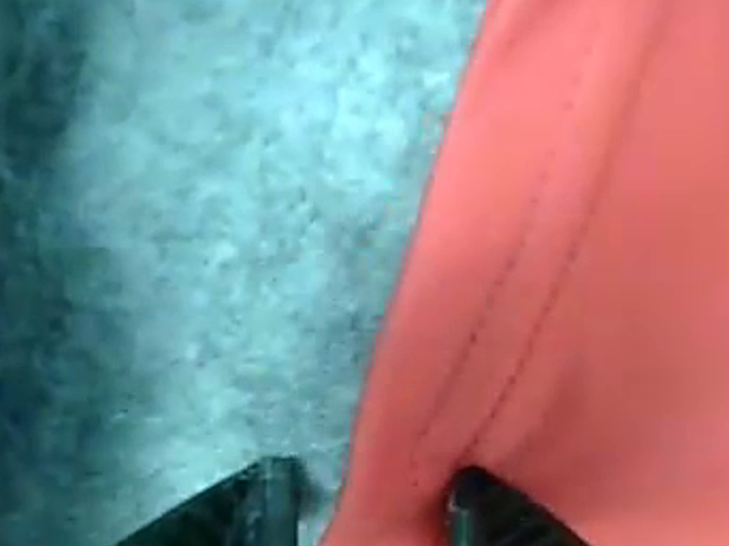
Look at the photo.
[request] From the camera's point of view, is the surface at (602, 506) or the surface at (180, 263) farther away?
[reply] the surface at (602, 506)
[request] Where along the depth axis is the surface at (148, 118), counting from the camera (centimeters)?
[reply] approx. 9 centimeters
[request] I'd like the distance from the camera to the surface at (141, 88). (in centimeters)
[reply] approx. 9 centimeters
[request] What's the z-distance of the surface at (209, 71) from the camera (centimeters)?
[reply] approx. 9 centimeters
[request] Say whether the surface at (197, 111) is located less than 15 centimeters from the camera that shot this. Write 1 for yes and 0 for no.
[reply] 1
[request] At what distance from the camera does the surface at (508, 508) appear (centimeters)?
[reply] approx. 11 centimeters
